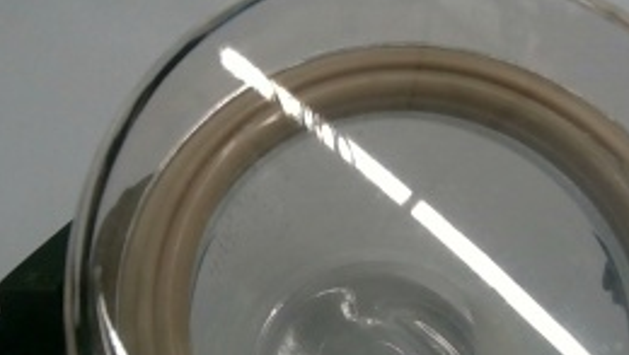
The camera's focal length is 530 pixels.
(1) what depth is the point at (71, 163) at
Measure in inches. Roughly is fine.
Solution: ~8 inches
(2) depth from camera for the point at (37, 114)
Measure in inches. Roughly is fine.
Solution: ~9 inches
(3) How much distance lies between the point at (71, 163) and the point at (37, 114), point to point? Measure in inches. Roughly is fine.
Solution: ~1 inch
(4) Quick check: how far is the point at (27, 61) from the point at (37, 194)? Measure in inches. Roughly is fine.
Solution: ~3 inches
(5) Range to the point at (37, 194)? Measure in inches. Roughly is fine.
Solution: ~8 inches
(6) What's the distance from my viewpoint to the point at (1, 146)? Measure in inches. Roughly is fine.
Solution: ~8 inches
